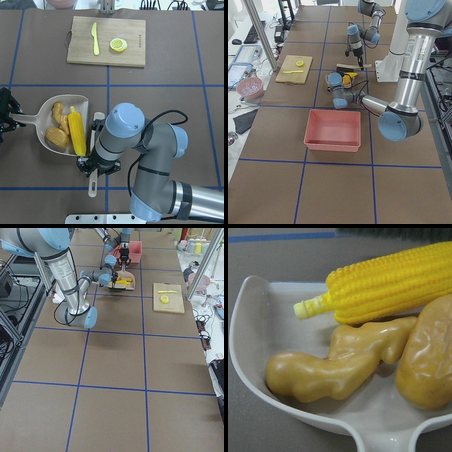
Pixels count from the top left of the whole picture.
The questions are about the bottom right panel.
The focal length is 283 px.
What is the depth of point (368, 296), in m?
0.22
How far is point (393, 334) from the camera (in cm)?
20.9
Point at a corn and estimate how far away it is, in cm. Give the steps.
Position in the image: (415, 280)
Opposite edges: (404, 250), (420, 305)
Span in the image = sqrt((420 - 404)^2 + (305 - 250)^2) = 57 px
Physical span: about 4.6 cm
Depth = focal length * physical span / span in the image = 283 * 4.6 / 57 = 22.8 cm
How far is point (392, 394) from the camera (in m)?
0.22
